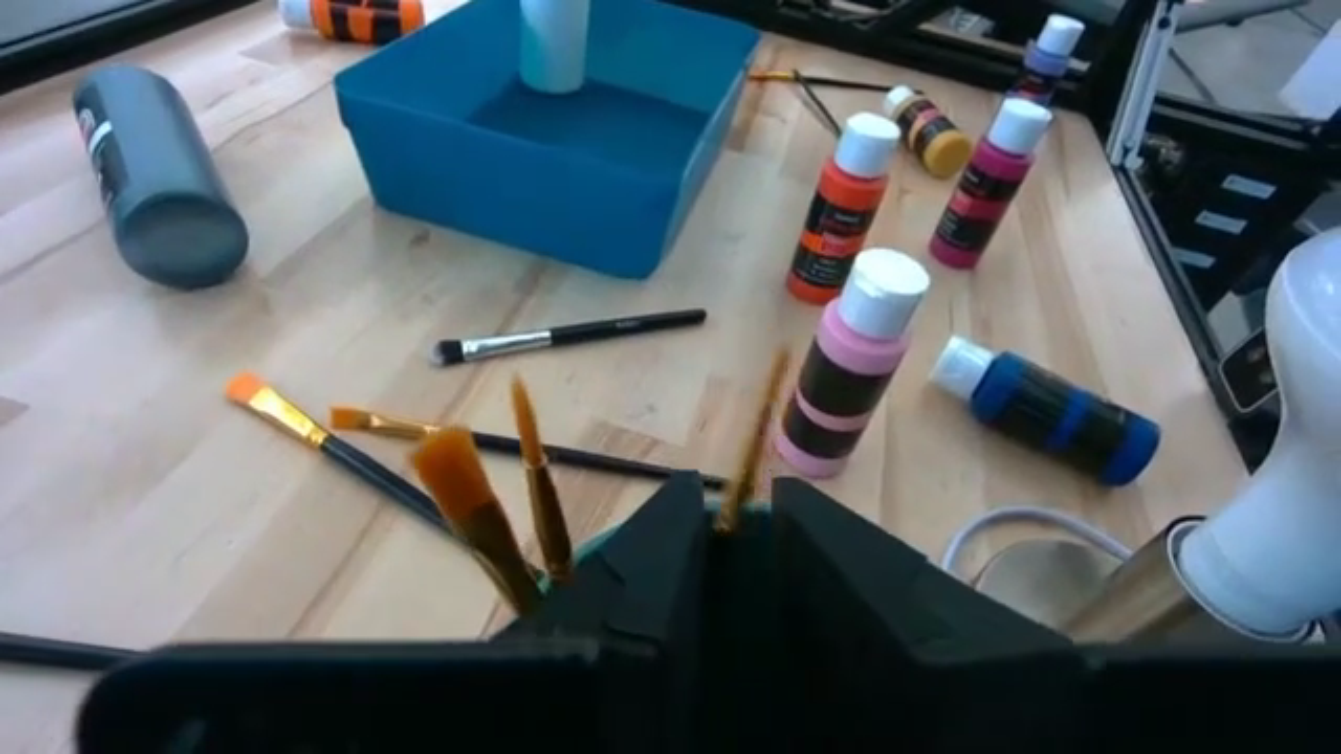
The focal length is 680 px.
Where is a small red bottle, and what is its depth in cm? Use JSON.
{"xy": [1002, 153], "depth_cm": 38.2}
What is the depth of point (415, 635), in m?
0.220
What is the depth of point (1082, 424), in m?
0.303
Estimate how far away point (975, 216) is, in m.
0.406
